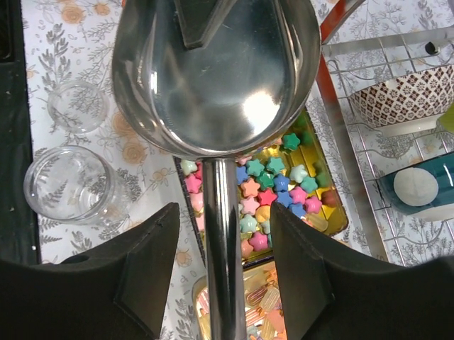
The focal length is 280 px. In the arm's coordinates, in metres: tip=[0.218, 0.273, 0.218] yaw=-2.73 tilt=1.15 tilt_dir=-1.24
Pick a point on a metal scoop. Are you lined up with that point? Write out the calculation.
Metal scoop: at (211, 103)
Where the gripper would land, going straight down: (224, 208)
Offset right in the image ≈ -0.012 m
Offset up in the image ≈ 0.046 m
Image right, in the arm's axes = (cos(yaw), sin(yaw)) = (cos(-2.73), sin(-2.73)) = (-0.916, -0.400)
Image up, in the arm's axes = (-sin(yaw), cos(yaw)) = (0.400, -0.916)
Move = offset right · image right + offset up · image up = -0.012 · (-0.916, -0.400) + 0.046 · (0.400, -0.916) = (0.029, -0.037) m
Target = tip + move = (0.218, 0.273) + (0.029, -0.037) = (0.247, 0.236) m
Length of the move = √(0.029² + (-0.037)²) = 0.047 m
Lined up (within 0.02 m)? 0.047 ≥ 0.02, so no
